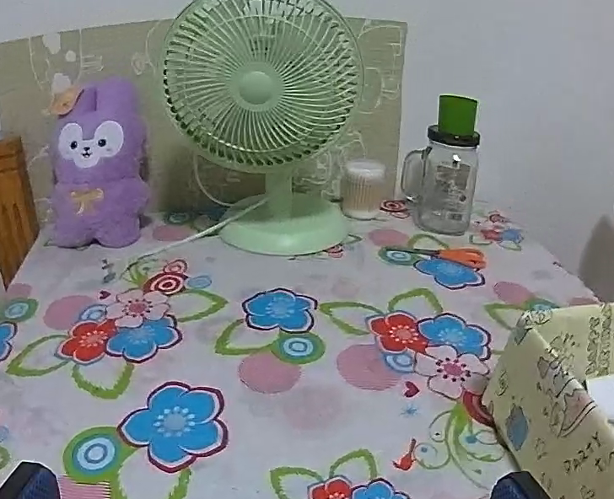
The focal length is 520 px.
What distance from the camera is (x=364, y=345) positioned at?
0.473 metres

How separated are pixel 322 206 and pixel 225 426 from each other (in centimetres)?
40.5

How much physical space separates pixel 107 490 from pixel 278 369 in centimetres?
18.1

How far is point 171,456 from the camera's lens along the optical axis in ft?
1.122

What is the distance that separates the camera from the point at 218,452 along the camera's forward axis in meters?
0.349

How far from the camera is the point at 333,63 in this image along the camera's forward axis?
50.2 centimetres

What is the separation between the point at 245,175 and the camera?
0.769 m

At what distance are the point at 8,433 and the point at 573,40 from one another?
96.1 centimetres

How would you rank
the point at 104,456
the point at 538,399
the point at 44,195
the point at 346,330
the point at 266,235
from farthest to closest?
1. the point at 44,195
2. the point at 266,235
3. the point at 346,330
4. the point at 104,456
5. the point at 538,399

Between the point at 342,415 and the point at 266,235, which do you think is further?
the point at 266,235

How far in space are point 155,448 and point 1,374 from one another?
18.7 centimetres

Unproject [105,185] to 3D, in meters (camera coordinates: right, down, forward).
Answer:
(-0.254, -0.086, 0.622)

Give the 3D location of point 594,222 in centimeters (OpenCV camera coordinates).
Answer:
(57.7, -7.1, 93.1)

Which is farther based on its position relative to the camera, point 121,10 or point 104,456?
point 121,10

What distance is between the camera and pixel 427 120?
2.569 ft

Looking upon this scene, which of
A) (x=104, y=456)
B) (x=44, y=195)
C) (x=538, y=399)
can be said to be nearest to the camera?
(x=538, y=399)

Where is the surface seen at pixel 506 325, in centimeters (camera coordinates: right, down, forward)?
(20.7, 7.4, 50.6)

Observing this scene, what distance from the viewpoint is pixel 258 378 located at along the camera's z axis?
0.426m

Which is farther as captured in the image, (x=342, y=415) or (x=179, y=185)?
(x=179, y=185)

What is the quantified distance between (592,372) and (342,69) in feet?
1.214

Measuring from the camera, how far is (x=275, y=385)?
417 mm

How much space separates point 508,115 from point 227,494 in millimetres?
737

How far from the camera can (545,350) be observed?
0.308 m
